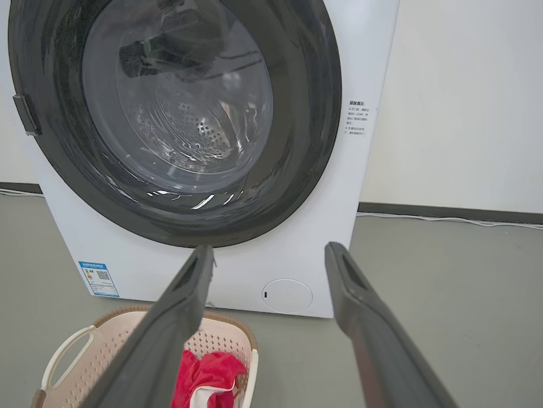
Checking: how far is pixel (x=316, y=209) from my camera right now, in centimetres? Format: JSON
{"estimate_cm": 48.4}
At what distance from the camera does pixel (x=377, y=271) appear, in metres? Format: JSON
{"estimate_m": 0.771}
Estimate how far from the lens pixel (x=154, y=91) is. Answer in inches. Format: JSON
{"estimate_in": 17.4}
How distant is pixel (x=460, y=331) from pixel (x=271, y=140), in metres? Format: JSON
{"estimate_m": 0.593}
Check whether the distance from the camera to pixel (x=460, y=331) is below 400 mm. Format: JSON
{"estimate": false}
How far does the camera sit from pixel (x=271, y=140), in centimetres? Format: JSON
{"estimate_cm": 42.4}
